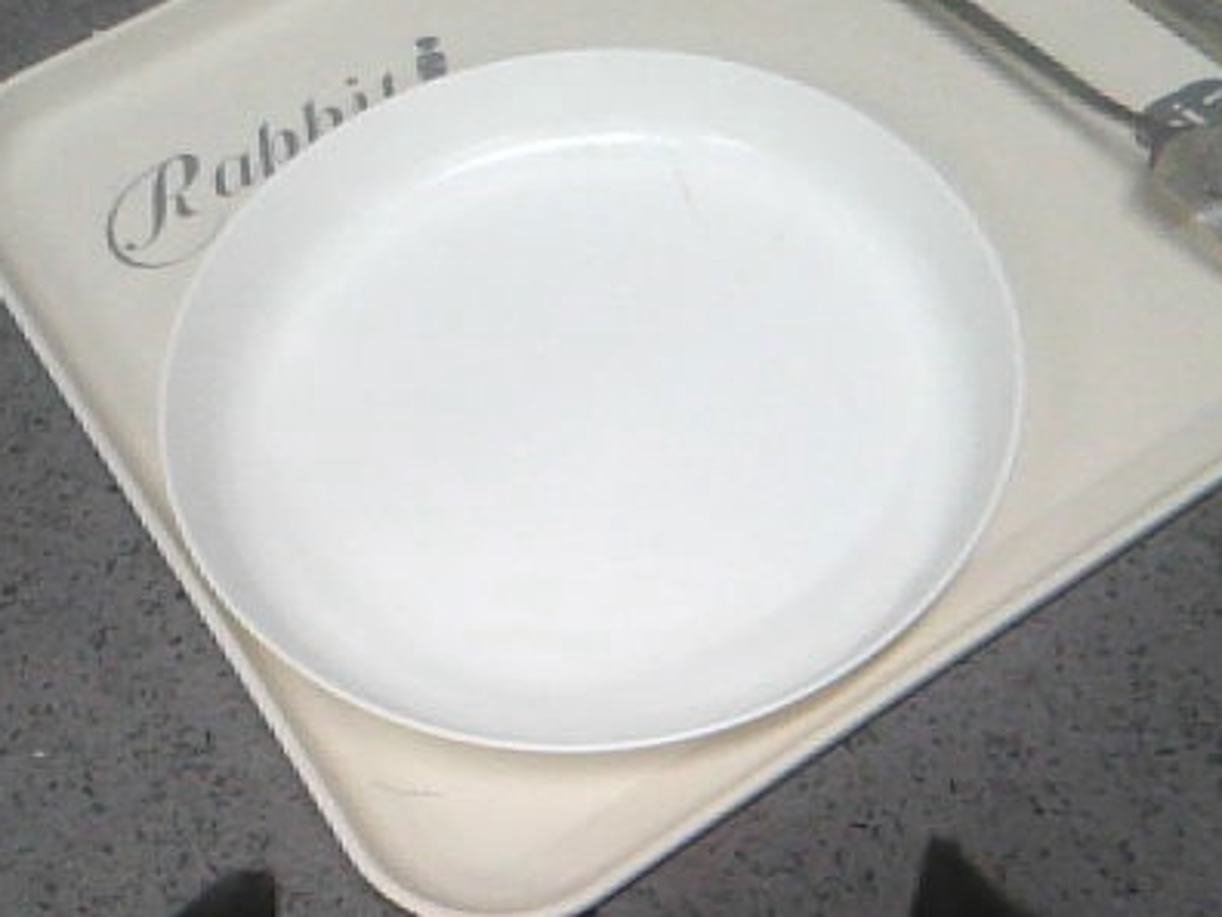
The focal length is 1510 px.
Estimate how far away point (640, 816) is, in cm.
29.2
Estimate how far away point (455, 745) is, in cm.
30.2
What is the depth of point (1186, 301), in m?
0.341
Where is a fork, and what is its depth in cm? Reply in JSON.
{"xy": [1211, 171], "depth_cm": 34.4}
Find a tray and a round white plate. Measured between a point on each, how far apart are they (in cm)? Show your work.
Tray: at (100, 165), depth ≈ 38.4 cm
Round white plate: at (594, 387), depth ≈ 33.9 cm
Offset across the image ≈ 14.0 cm
Depth offset = 38.4 - 33.9 = 4.5 cm
Straight-line distance = √(offset across the image² + depth offset²) = √(14.0² + 4.5²) = 14.7 cm
